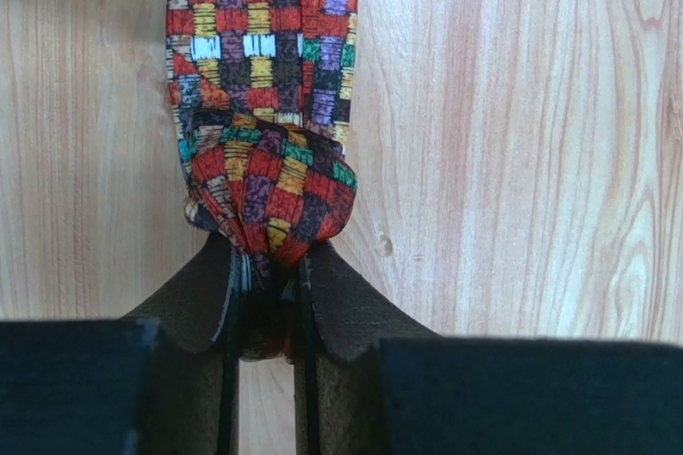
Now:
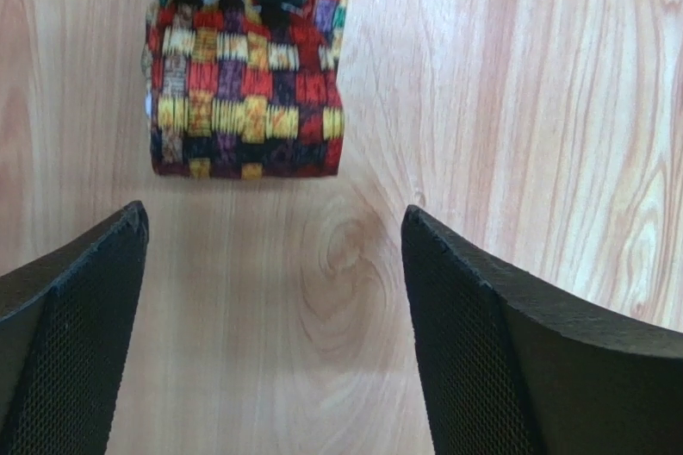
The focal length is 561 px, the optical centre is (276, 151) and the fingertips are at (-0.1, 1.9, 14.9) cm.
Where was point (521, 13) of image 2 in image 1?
[484, 43]
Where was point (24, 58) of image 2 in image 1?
out of view
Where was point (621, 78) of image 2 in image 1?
[598, 105]
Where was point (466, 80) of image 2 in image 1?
[428, 118]
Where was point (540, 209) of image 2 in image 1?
[516, 248]
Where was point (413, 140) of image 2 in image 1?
[376, 184]
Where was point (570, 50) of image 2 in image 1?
[540, 78]
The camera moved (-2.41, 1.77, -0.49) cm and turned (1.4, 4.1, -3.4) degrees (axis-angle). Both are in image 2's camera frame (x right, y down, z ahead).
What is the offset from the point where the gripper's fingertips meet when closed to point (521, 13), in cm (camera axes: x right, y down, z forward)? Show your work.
Same point in image 1: (484, 43)
Lens distortion: small
Corrected for the turn = (484, 43) rotated by (-1.4, -4.1, 3.4) degrees = (444, 71)
Disparity in x = 444 - 521 = -77 px
Pixels from centre = 444 - 276 = 168 px
Depth = (focal length * move right - pixels from centre * move ahead) / disparity = (561 * (-2.41) - 168 * (-0.49)) / (-77) = (-1352.01 - (-82.32)) / (-77) = -1269.69 / (-77) = 16.5 cm
Right of the camera = (x - centre x) * depth / focal length = (521 - 276) * 16.5 / 561 = 7.2 cm
Down from the camera = (y - centre y) * depth / focal length = (13 - 151) * 16.5 / 561 = -4.1 cm
Offset = (right, down, depth) - fingertips = (7.2, -4.1, 16.5) - (-0.1, 1.9, 14.9) = (7.3, -6.0, 1.6) cm
Would the fingertips close on that exact spot? no
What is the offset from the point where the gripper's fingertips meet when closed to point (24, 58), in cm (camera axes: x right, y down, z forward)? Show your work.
Same point in image 1: out of view, so can't triangulate
Depth by eye ≈ 15.7 cm
Right of the camera = (x - centre x) * depth / focal length = (24 - 276) * 15.7 / 561 = -7.1 cm
Down from the camera = (y - centre y) * depth / focal length = (58 - 151) * 15.7 / 561 = -2.6 cm
Offset = (right, down, depth) - fingertips = (-7.1, -2.6, 15.7) - (-0.1, 1.9, 14.9) = (-7.0, -4.5, 0.8) cm
Would the fingertips close on that exact spot? no
